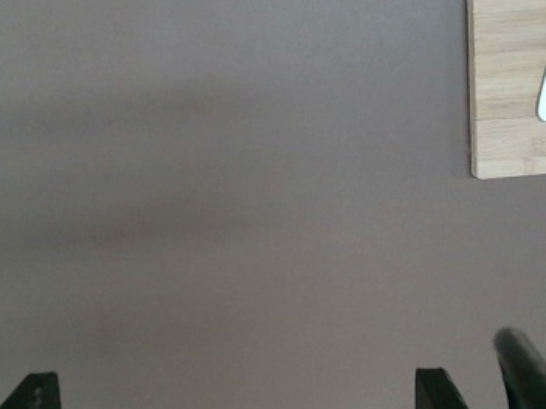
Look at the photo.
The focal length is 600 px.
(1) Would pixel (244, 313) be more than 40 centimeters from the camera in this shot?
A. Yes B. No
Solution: A. Yes
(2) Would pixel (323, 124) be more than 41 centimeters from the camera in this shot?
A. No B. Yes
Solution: B. Yes
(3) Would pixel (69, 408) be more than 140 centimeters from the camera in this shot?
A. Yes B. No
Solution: B. No
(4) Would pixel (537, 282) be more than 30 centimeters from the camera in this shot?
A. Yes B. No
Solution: A. Yes
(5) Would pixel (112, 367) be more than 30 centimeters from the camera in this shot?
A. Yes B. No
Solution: A. Yes
